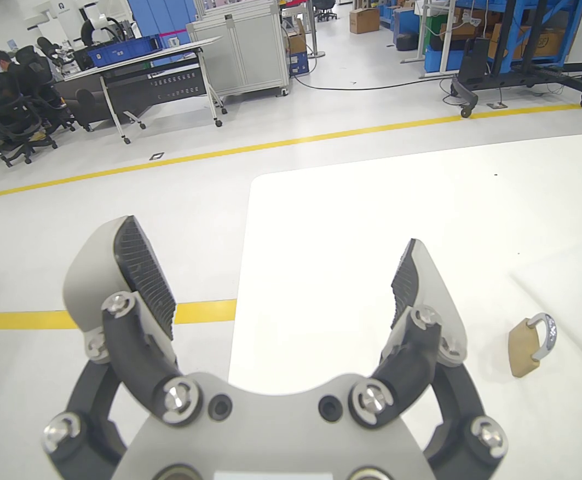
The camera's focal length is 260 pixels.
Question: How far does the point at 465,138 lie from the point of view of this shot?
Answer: 180.1 centimeters

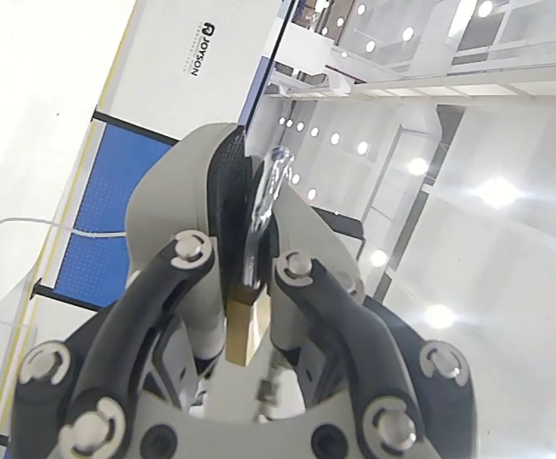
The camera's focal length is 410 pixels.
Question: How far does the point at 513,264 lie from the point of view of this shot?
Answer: 677.8 centimeters

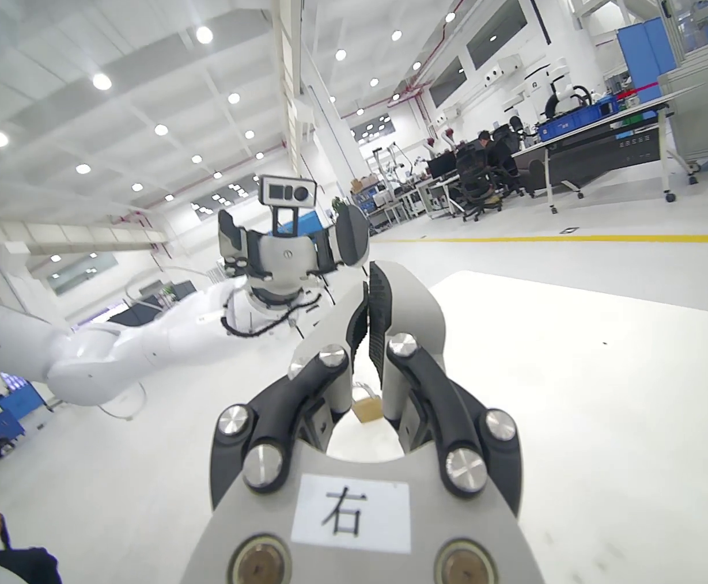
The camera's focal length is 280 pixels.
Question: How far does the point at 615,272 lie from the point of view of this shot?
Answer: 149.1 centimeters

